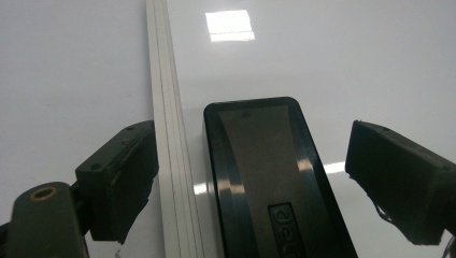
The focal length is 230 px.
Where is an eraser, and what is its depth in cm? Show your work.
Location: (269, 177)
Edge pixels: (214, 190), (325, 174)
Span in the image = √((325 - 214)² + (190 - 174)²) = 112 px
Real span ≈ 4.8 cm
Distance = focal length × real span / span in the image = 230 × 4.8 / 112 = 9.9 cm
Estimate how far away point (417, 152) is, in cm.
6.9
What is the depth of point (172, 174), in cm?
12.4
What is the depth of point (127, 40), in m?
0.187
